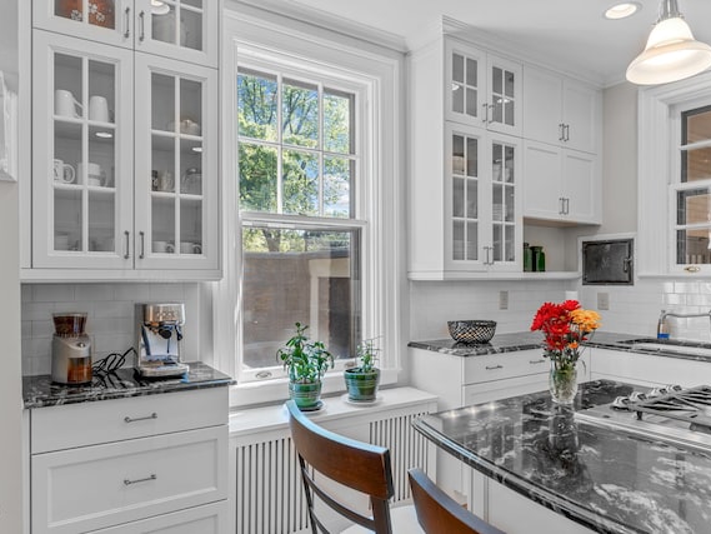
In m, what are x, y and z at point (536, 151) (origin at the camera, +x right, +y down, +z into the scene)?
(1.24, -0.79, 3.45)

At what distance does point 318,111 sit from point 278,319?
4.02 feet

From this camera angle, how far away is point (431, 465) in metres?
2.86

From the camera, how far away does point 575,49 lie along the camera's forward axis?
3.31m

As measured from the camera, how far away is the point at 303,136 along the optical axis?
9.54 feet

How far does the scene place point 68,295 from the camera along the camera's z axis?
7.17 feet

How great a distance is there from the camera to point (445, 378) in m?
2.94

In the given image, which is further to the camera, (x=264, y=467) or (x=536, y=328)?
(x=264, y=467)

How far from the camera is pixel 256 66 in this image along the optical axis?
108 inches

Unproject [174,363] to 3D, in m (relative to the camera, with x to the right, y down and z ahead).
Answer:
(-0.76, 0.41, 2.13)

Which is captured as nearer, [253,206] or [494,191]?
[253,206]

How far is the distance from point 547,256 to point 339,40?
232 cm

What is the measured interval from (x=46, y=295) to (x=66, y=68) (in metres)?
0.93

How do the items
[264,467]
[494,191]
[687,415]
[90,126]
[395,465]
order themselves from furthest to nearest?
[494,191] > [395,465] > [264,467] > [90,126] > [687,415]

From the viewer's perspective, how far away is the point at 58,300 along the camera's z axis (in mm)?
2163

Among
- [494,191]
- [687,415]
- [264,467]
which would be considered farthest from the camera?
[494,191]

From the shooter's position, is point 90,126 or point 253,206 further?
point 253,206

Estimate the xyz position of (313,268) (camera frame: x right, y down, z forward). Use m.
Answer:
(-0.25, 0.01, 2.93)

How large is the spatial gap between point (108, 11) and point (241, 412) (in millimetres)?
1869

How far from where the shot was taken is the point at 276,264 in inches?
110

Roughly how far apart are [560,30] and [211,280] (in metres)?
2.53

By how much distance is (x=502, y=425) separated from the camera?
1.49m

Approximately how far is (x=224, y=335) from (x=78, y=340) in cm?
70
